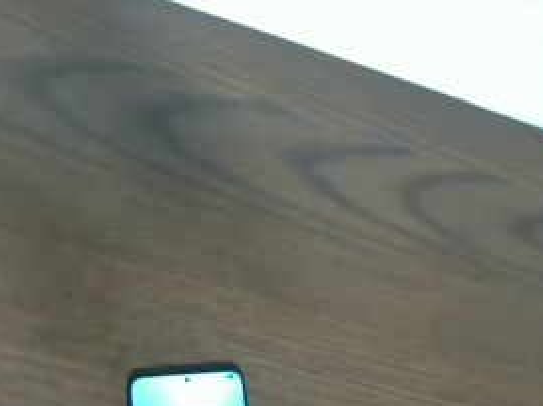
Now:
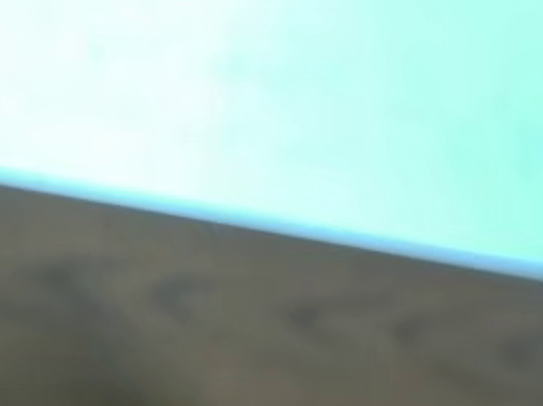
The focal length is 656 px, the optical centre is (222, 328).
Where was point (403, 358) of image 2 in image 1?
[402, 220]
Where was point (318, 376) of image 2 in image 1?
[309, 231]
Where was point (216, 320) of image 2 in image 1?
[210, 153]
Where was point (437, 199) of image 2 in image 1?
[486, 39]
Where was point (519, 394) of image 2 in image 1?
[512, 274]
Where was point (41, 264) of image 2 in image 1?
[22, 61]
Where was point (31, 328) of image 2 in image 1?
[6, 142]
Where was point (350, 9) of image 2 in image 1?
out of view
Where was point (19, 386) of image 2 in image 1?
out of view
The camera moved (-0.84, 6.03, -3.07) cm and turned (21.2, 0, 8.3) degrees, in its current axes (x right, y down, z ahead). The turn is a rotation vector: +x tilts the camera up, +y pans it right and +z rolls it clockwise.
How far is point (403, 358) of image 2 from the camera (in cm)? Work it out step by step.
Same point in image 1: (402, 220)
Lens distortion: small
Corrected for the turn = (402, 220) rotated by (-21.2, 0, -8.3) degrees = (402, 440)
Disparity in y = 440 - 358 = 82 px
Pixels from centre = 440 - 328 = 112 px
Depth = (focal length * move down - pixels from centre * move ahead) / disparity = (656 * 6.03 - 112 * (-3.07)) / 82 = (3955.68 - (-343.84)) / 82 = 4299.52 / 82 = 52.4 cm
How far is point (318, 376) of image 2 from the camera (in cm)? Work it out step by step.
Same point in image 1: (309, 231)
Lens distortion: small
Corrected for the turn = (309, 231) rotated by (-21.2, 0, -8.3) degrees = (313, 464)
Disparity in y = 464 - 376 = 88 px
Pixels from centre = 464 - 328 = 136 px
Depth = (focal length * move down - pixels from centre * move ahead) / disparity = (656 * 6.03 - 136 * (-3.07)) / 88 = (3955.68 - (-417.52)) / 88 = 4373.2 / 88 = 49.7 cm
